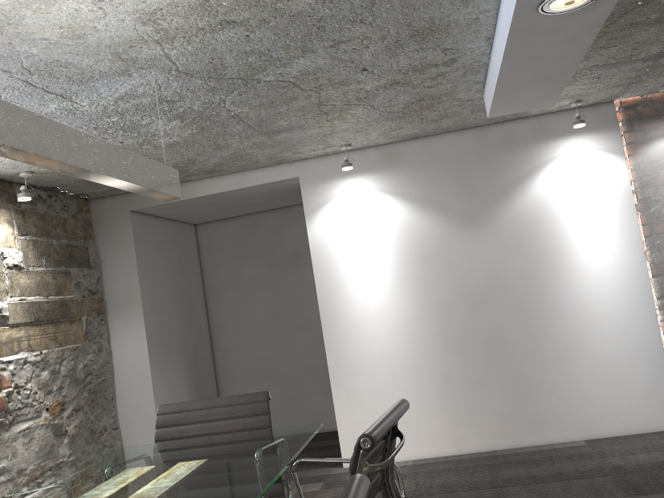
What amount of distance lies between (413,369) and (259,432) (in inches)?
92.9

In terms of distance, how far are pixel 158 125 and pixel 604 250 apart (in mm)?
2948

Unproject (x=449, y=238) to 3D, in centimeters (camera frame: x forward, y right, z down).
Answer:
(485, 80, -7)

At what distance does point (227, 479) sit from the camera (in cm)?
197

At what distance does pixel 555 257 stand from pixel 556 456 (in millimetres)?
1260

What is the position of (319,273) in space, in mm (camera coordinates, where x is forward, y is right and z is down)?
(4984, -84, 170)

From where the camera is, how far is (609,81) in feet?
13.6

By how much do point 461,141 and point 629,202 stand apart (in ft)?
3.81

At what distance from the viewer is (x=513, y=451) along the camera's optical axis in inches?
184

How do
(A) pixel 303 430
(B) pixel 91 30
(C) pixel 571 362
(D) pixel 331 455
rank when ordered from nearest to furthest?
(B) pixel 91 30
(A) pixel 303 430
(C) pixel 571 362
(D) pixel 331 455

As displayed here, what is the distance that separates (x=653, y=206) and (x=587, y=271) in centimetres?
63

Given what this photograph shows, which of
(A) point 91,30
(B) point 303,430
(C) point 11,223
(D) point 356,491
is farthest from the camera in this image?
(C) point 11,223

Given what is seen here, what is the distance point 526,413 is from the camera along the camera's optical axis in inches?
186

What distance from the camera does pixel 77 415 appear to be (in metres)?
4.60

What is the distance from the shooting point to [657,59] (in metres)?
3.74

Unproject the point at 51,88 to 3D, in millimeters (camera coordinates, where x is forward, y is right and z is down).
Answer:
(2818, -1122, -641)

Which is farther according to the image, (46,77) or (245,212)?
(245,212)

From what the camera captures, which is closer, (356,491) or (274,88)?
(356,491)

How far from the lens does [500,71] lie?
3083 millimetres

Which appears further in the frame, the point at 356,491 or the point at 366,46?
the point at 366,46

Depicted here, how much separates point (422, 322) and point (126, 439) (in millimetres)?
2293

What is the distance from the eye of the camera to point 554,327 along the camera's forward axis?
472 cm

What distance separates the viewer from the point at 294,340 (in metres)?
6.38
